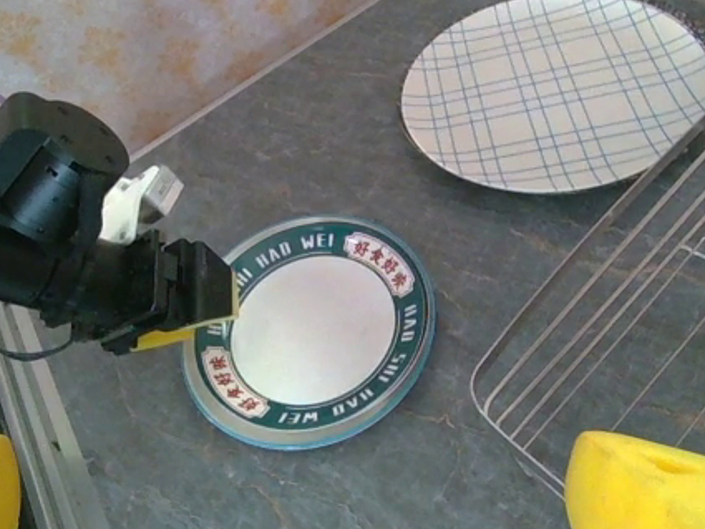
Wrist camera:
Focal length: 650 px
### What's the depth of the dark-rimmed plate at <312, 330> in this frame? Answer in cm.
That's 51.2 centimeters.

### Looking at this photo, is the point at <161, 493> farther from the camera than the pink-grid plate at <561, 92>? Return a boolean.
False

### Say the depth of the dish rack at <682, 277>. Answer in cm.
I'd say 48.5 centimeters.

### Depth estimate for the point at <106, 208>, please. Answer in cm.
I'd estimate 43.7 centimeters.

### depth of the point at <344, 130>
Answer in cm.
65.4 centimeters from the camera.

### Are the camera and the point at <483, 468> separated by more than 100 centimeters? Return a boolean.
False

